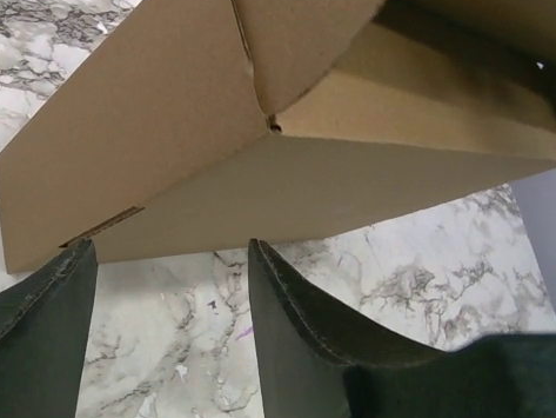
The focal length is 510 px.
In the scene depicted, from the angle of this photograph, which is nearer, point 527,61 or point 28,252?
point 28,252

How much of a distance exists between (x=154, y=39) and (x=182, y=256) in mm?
188

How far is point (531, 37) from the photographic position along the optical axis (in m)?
0.224

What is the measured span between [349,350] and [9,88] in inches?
10.15

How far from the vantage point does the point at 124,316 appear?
10.80 inches

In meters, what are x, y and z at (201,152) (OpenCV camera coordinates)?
(-0.021, -0.015, 0.137)

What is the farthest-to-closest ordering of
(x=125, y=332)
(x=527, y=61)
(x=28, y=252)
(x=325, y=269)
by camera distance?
(x=325, y=269), (x=527, y=61), (x=125, y=332), (x=28, y=252)

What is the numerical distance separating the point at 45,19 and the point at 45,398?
26.7 cm

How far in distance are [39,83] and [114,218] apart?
15.3cm

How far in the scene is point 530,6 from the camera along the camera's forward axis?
175mm

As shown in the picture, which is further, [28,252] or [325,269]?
[325,269]

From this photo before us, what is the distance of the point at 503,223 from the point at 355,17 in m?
0.676

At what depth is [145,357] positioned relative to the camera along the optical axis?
0.278 metres

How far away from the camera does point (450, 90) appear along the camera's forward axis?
20.9 centimetres

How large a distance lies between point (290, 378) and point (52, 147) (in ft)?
0.498

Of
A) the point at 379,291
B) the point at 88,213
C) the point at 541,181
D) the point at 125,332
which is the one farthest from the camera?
the point at 541,181

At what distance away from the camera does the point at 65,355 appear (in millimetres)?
106

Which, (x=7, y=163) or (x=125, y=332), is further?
(x=125, y=332)

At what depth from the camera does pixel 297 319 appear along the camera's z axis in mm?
90

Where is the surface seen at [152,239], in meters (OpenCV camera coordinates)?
(-0.058, 0.014, 0.230)

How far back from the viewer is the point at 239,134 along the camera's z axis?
0.127m

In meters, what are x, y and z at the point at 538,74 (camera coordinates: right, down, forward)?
(0.144, -0.075, 0.307)

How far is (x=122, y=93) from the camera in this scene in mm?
161
